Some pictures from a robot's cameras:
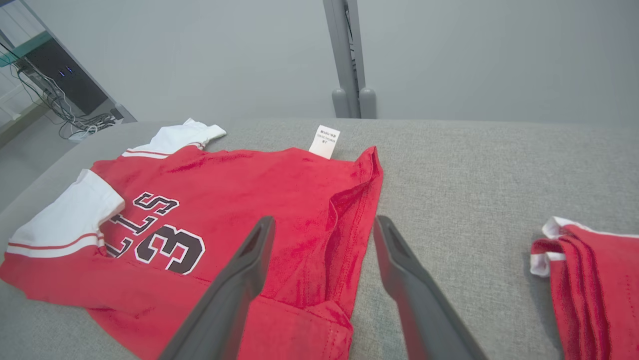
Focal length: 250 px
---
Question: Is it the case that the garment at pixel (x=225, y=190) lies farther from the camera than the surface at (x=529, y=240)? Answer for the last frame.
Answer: Yep

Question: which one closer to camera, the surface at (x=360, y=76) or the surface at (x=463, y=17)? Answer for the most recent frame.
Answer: The surface at (x=463, y=17)

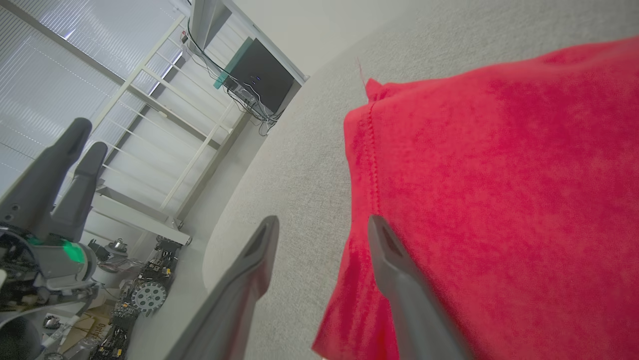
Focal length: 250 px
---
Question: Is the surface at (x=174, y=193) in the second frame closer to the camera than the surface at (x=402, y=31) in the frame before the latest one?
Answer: Nope

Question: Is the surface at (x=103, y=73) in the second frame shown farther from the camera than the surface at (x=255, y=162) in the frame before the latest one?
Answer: Yep

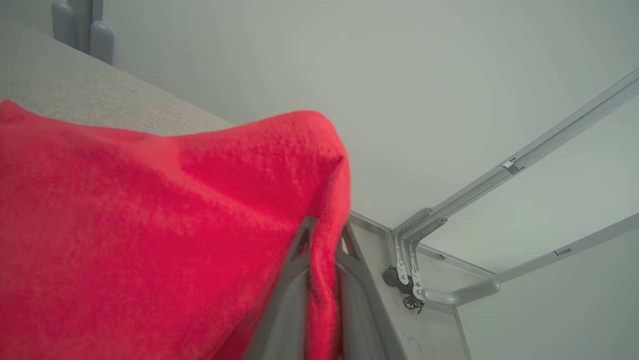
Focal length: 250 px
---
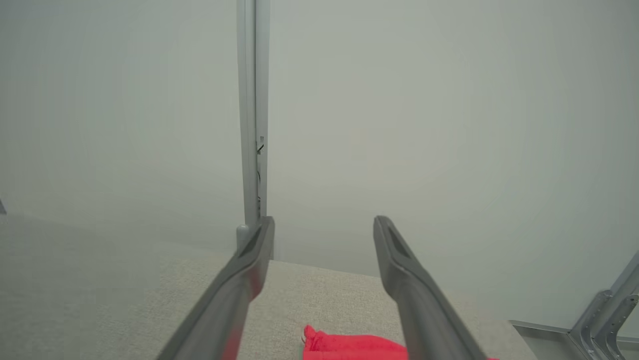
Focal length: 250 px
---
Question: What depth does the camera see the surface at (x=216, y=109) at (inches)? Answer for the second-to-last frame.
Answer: 23.4 inches

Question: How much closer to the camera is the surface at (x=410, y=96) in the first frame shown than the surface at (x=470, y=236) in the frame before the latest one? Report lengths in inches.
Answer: 13.4 inches

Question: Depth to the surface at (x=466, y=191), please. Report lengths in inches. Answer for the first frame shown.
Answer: 8.4 inches

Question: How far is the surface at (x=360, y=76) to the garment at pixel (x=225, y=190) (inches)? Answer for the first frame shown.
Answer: 18.0 inches

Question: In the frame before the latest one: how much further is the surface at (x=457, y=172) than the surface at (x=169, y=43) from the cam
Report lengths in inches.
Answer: 8.8 inches

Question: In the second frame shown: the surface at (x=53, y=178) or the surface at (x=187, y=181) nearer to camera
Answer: The surface at (x=53, y=178)

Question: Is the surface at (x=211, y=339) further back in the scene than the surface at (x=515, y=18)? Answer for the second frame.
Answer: Nope

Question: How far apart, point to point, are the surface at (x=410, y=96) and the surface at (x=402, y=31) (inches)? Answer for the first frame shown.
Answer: 5.6 inches

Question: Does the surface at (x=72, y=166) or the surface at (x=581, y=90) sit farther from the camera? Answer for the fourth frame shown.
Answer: The surface at (x=72, y=166)

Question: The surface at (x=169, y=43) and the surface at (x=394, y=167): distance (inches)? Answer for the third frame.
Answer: 24.1 inches

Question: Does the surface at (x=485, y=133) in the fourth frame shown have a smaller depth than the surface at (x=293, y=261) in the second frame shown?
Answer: Nope

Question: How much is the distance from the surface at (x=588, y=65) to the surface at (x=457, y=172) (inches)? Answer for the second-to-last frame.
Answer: 14.0 inches

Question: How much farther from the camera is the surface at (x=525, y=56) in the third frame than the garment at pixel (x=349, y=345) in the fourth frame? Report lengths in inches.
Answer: 10.8 inches

